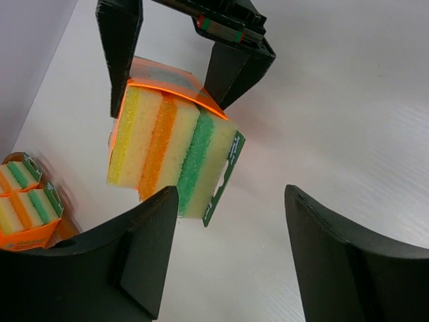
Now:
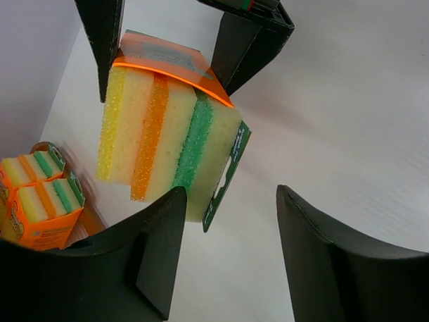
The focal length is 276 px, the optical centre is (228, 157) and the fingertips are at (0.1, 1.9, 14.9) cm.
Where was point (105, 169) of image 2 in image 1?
[116, 174]
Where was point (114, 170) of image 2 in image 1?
[125, 175]
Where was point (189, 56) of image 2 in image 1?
[186, 78]
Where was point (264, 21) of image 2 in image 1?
[252, 51]
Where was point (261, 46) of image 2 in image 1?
[249, 71]
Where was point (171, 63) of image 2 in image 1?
[173, 83]
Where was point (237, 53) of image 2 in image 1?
[229, 76]
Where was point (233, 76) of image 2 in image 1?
[226, 94]
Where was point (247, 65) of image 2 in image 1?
[238, 86]
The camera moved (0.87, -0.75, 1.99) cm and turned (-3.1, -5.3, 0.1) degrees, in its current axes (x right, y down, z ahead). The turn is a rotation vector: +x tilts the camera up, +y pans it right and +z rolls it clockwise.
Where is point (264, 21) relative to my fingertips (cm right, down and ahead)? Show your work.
Same point in image 1: (252, 51)
Lens distortion: too large to triangulate
Depth by eye ≈ 14.7 cm
Right of the camera = (x − centre x) × depth / focal length = (264 − 228) × 14.7 / 276 = 1.9 cm
Down from the camera = (y − centre y) × depth / focal length = (21 − 157) × 14.7 / 276 = -7.2 cm
Offset = (right, down, depth) − fingertips = (1.9, -7.2, 14.7) − (0.1, 1.9, 14.9) = (1.8, -9.1, -0.2) cm
Between the fingers? no
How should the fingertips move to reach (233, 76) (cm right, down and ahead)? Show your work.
Same point in image 1: (226, 94)
Lens distortion: too large to triangulate
Depth by eye ≈ 17.2 cm
Right of the camera = (x − centre x) × depth / focal length = (233 − 228) × 17.2 / 276 = 0.3 cm
Down from the camera = (y − centre y) × depth / focal length = (76 − 157) × 17.2 / 276 = -5.0 cm
Offset = (right, down, depth) − fingertips = (0.3, -5.0, 17.2) − (0.1, 1.9, 14.9) = (0.2, -6.9, 2.3) cm
Between the fingers? no
